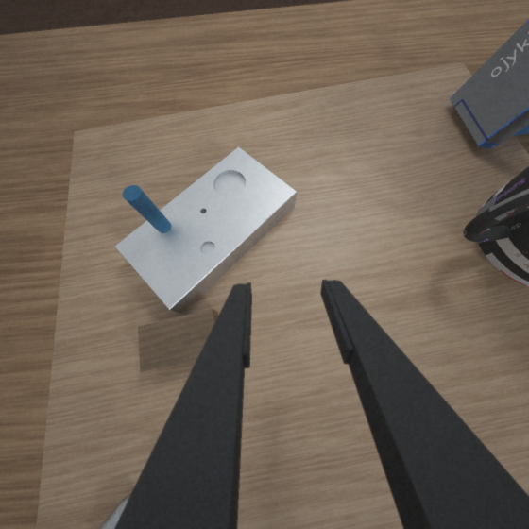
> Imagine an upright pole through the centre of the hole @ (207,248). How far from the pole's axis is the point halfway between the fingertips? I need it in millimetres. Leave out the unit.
70
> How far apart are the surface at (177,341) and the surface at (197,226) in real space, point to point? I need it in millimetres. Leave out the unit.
86
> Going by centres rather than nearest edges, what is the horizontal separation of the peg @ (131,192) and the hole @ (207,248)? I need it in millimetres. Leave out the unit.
41
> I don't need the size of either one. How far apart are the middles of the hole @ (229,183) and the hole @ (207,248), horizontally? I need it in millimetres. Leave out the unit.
59
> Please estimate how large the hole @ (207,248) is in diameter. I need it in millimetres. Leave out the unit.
11
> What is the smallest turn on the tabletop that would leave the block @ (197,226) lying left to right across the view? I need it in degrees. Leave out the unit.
45
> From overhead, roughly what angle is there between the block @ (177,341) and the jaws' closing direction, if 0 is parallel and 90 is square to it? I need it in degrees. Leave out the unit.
11
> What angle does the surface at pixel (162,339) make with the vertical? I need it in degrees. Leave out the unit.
90
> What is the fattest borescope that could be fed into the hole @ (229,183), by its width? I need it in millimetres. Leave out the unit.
27
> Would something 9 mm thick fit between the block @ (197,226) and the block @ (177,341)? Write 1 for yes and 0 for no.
0
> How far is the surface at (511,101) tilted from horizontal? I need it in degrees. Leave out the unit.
72
